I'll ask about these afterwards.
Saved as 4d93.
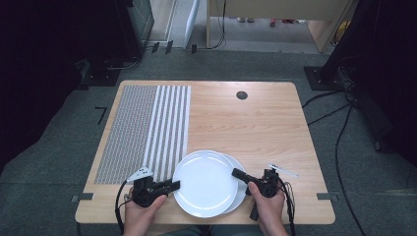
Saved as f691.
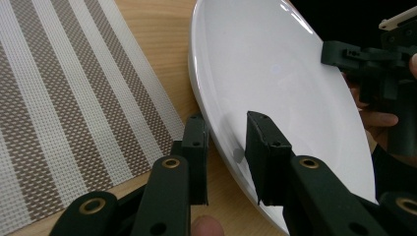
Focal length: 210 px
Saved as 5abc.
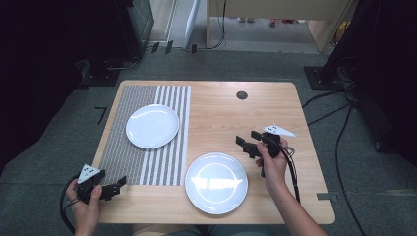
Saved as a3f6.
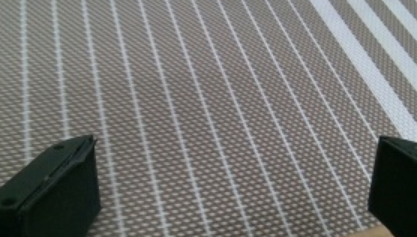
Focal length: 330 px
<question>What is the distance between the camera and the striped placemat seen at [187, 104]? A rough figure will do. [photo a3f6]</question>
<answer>about 13 cm</answer>
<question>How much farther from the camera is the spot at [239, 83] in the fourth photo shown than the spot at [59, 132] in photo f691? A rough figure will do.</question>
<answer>3 cm</answer>
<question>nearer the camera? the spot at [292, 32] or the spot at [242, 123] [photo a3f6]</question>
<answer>the spot at [242, 123]</answer>
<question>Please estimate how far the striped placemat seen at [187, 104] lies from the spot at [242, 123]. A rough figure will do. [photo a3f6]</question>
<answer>about 2 cm</answer>
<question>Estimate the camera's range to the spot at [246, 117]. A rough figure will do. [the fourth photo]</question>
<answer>about 13 cm</answer>
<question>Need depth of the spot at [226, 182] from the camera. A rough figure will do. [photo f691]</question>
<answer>about 15 cm</answer>
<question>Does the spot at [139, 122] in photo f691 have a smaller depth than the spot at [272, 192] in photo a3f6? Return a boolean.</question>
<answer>false</answer>
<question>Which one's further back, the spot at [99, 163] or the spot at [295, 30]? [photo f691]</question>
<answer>the spot at [295, 30]</answer>
